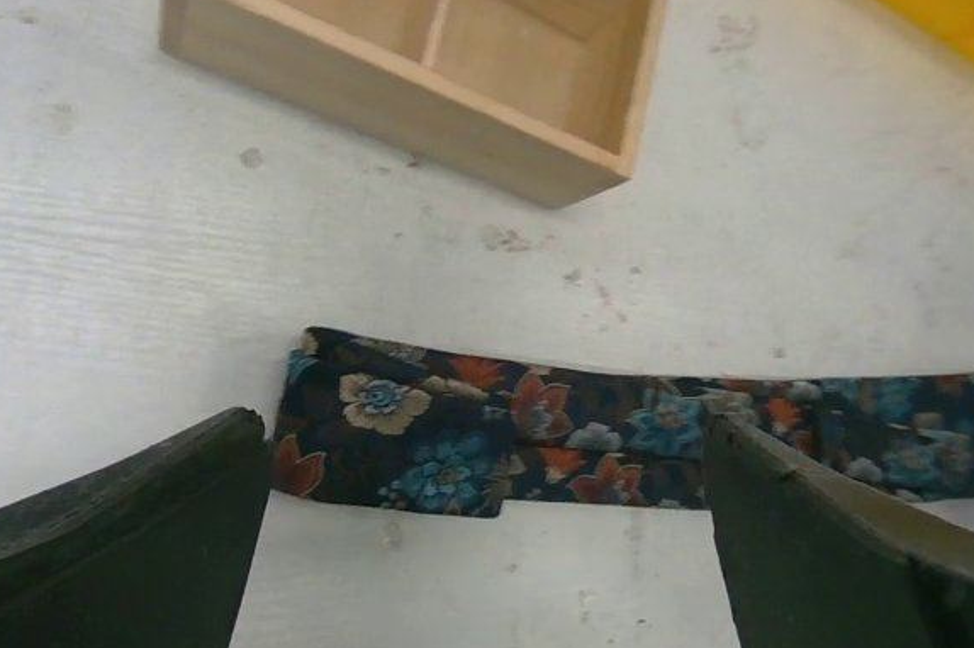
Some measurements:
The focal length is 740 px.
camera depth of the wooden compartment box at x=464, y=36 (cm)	29.5
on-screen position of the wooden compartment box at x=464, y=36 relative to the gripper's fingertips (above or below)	above
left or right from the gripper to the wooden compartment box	left
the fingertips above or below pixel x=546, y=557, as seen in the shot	above
